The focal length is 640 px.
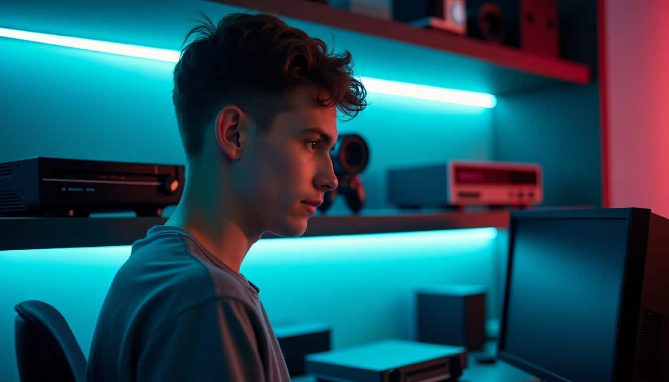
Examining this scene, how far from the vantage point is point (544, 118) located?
2283 mm

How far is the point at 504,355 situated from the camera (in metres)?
1.47

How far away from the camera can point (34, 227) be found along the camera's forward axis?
1.08 m

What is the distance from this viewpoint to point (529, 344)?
136 cm

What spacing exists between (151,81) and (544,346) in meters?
1.12

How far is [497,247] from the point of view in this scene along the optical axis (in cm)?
248

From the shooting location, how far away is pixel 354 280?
2.03 metres

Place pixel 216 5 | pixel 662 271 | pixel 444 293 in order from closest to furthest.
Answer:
pixel 662 271 → pixel 216 5 → pixel 444 293

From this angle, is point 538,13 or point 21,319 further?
point 538,13

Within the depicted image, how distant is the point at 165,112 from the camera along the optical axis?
65.2 inches

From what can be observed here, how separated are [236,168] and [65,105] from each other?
800 mm

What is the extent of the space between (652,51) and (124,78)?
3.84ft

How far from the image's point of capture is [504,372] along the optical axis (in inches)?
69.8

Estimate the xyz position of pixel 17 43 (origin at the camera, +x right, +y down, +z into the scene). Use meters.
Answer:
(-0.70, -0.32, 1.41)

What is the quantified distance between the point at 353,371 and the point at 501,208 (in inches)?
32.6

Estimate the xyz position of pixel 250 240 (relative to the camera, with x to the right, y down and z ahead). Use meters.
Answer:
(-0.12, 0.07, 0.91)

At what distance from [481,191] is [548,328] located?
67 cm

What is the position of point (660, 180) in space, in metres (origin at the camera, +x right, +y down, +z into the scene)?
(0.57, -0.02, 1.12)

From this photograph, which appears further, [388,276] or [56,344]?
[388,276]

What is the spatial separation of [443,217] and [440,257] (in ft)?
1.88

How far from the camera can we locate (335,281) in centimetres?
197

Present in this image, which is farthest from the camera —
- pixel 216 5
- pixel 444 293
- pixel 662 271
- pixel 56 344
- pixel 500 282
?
pixel 500 282

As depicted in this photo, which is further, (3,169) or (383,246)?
(383,246)
